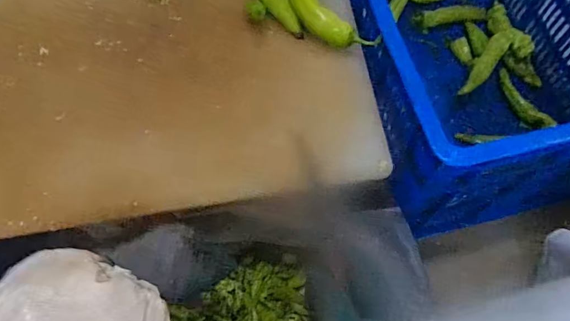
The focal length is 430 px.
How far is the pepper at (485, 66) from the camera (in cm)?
84.2
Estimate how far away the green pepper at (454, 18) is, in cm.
91.6
